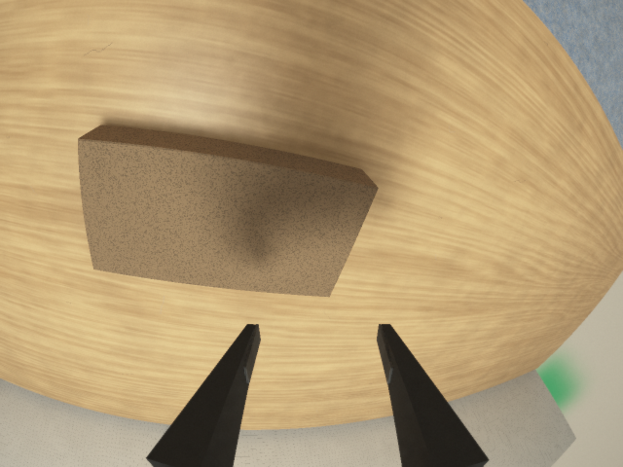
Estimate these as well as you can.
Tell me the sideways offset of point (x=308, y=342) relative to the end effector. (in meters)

0.01 left

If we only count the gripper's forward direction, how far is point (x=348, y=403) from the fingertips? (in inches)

9

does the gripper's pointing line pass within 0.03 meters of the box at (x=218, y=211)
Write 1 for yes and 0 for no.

0

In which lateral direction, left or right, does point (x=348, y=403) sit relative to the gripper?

right

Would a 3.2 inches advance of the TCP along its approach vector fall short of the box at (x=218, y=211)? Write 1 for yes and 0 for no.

0

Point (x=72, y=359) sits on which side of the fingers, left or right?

left

